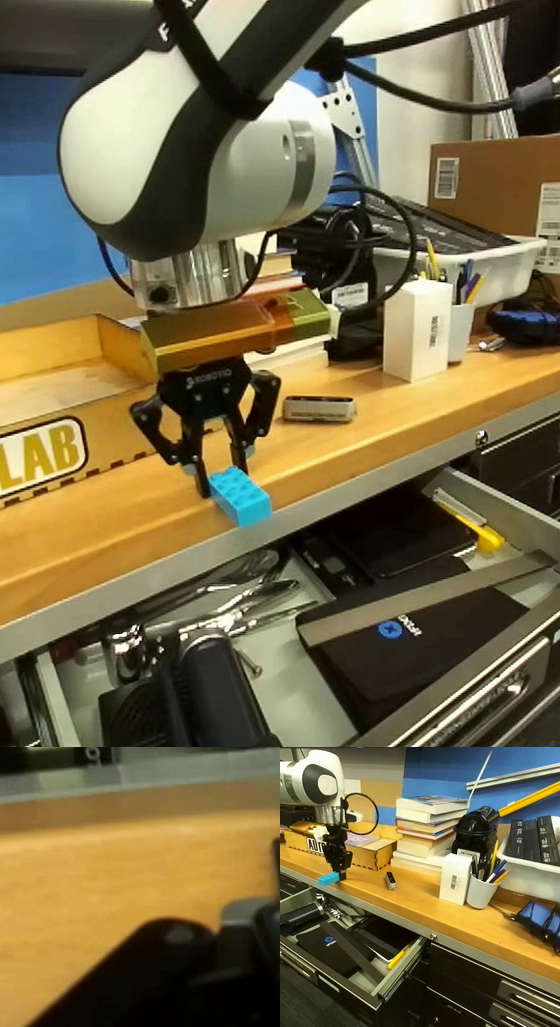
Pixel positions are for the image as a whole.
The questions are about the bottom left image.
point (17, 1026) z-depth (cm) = 20.7
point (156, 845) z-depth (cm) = 17.5
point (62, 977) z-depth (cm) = 19.7
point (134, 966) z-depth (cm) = 11.2
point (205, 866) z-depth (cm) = 17.5
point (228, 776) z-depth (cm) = 19.7
